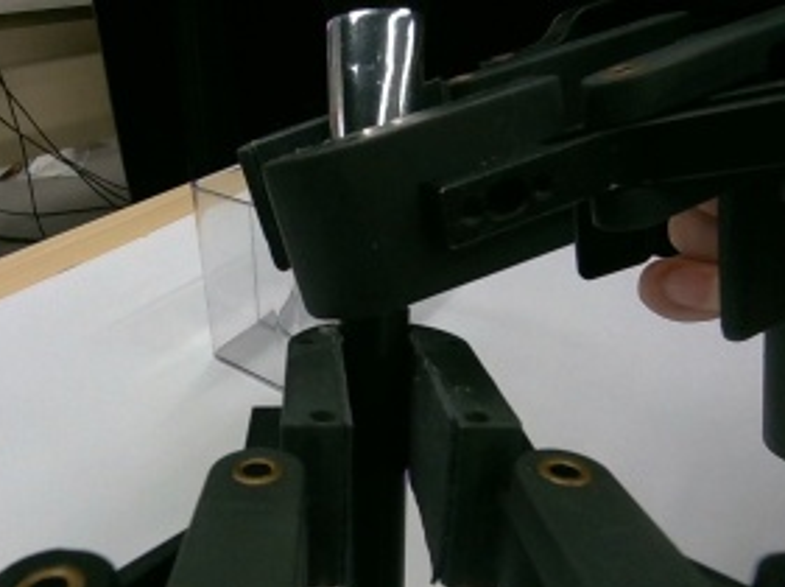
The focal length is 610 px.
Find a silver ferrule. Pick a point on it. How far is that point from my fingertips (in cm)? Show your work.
Where the fingertips would meet: pixel (379, 370), depth ≈ 11.2 cm
Silver ferrule: pixel (370, 57), depth ≈ 7.7 cm
Ahead = object depth − fingertip depth = 7.7 − 11.2 = -3.5 cm
Right of the fingertips ≈ -0.4 cm
Down from the fingertips ≈ -4.2 cm
Total distance = √(ahead² + right² + down²) = √((-3.5)² + (-0.4)² + (-4.2)²) = 5.5 cm
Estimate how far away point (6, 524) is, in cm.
24.5
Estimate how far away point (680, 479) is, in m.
0.269
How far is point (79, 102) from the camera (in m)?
1.606
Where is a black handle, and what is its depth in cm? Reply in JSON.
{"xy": [375, 490], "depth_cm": 9.1}
